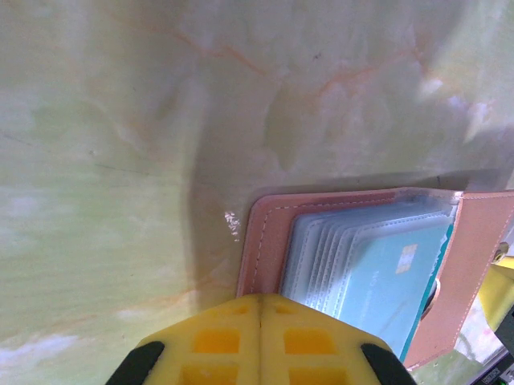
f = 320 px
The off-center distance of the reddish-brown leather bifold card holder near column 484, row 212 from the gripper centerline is 101 mm right.
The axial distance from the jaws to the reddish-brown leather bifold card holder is 53 mm.
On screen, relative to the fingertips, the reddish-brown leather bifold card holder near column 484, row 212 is higher.
